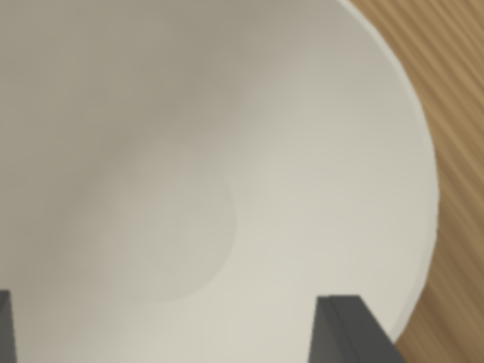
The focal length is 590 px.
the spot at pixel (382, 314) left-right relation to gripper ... right
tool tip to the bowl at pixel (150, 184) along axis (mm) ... 160
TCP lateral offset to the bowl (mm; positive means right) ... -8
